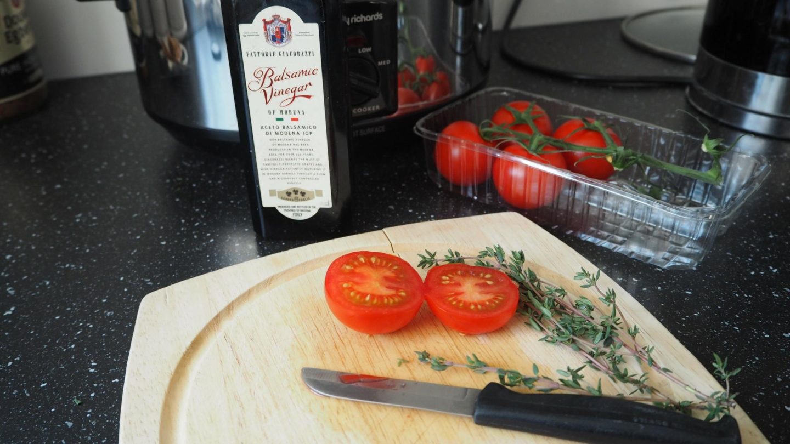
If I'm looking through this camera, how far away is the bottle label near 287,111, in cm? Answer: around 58.9 centimetres
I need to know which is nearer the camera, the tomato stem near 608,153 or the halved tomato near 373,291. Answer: the halved tomato
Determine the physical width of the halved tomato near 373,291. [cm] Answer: around 5.5 centimetres
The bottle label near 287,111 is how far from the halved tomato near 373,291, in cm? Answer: around 12.2 centimetres
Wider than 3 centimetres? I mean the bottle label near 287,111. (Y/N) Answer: Y
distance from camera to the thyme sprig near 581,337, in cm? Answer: around 55.5 centimetres
